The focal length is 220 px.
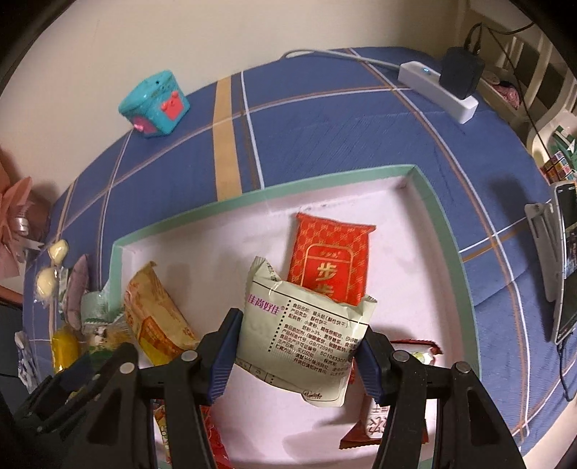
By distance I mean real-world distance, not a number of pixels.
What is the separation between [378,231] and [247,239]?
0.106m

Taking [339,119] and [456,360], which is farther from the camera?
[339,119]

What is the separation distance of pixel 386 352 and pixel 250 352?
64mm

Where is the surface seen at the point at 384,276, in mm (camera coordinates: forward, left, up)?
(151, -70, -30)

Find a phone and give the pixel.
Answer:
[567,260]

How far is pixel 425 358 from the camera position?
0.333ft

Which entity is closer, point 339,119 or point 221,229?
point 221,229

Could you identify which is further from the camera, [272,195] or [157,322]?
[272,195]

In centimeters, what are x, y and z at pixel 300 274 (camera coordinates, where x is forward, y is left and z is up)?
(15.2, -0.8, -2.8)

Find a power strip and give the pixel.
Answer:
(437, 86)

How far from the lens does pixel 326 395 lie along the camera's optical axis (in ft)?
0.286

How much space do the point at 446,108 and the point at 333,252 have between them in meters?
0.257

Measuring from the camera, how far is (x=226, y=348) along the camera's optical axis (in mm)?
83

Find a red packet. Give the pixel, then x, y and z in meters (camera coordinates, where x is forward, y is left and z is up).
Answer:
(332, 260), at (0.151, -0.030, -0.017)

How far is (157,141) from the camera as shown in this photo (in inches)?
10.96

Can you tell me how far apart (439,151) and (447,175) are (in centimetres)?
3.2

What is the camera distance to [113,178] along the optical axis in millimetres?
275

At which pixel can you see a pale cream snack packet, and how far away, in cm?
(306,332), 9.3 cm

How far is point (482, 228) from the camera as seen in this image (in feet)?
0.485

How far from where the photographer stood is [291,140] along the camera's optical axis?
0.216 meters

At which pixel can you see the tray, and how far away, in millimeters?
[433, 202], 139 millimeters

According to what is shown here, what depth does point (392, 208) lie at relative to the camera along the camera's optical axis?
0.170m
